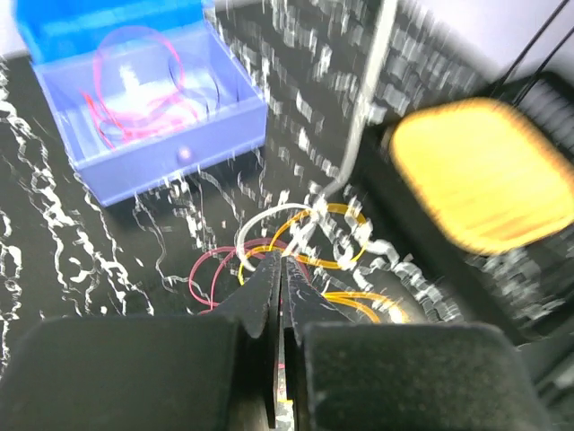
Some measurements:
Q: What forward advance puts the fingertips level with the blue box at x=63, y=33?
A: 339 millimetres more.
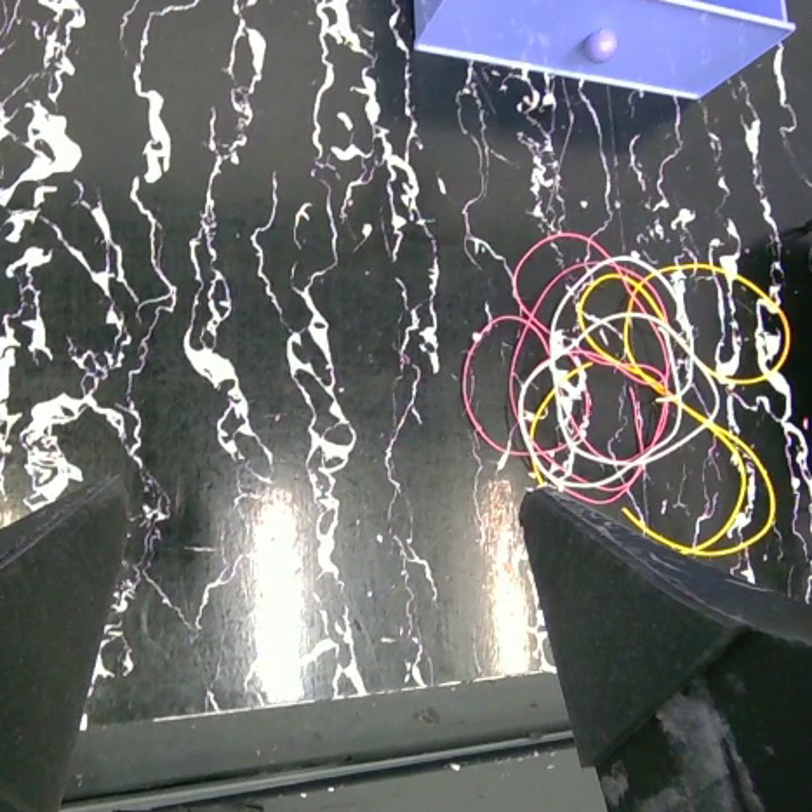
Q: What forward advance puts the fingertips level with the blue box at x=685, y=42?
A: 373 millimetres more.
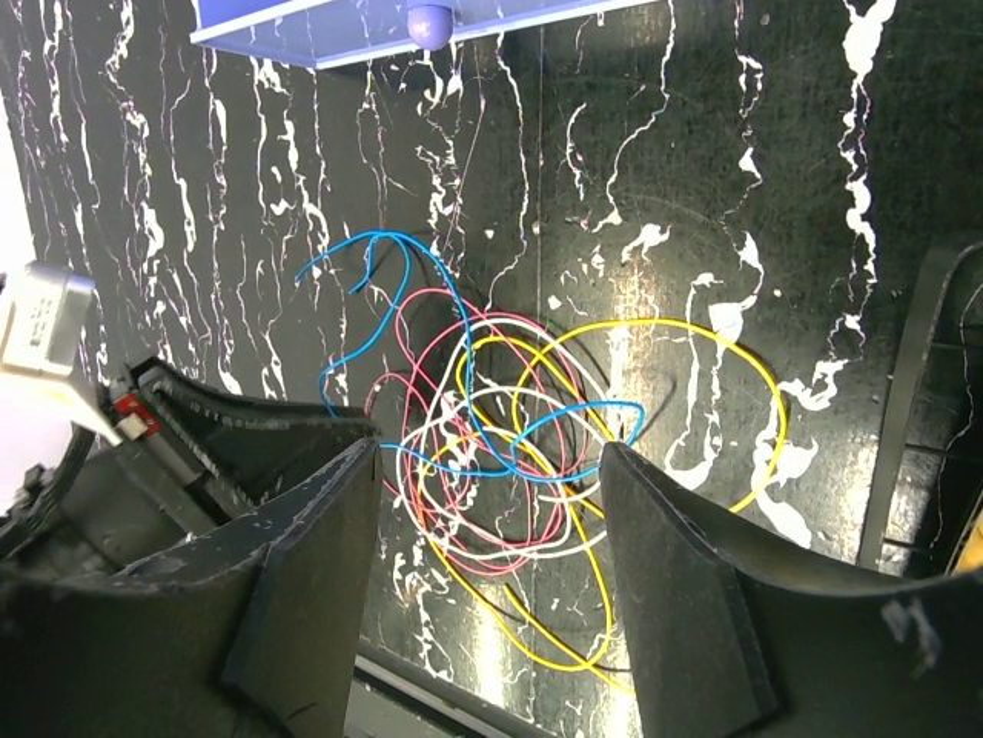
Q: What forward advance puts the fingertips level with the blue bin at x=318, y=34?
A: 217 millimetres more.
